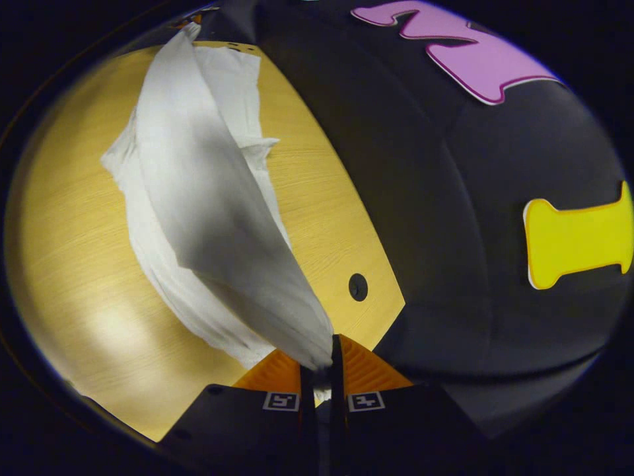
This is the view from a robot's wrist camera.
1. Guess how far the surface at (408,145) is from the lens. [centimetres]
29.2 centimetres
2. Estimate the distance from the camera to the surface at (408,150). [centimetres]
29.8 centimetres
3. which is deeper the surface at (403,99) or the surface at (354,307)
the surface at (354,307)
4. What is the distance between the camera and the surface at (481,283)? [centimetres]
29.5 centimetres
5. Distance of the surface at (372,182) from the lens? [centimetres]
39.4 centimetres
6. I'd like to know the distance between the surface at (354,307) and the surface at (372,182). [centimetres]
27.0 centimetres
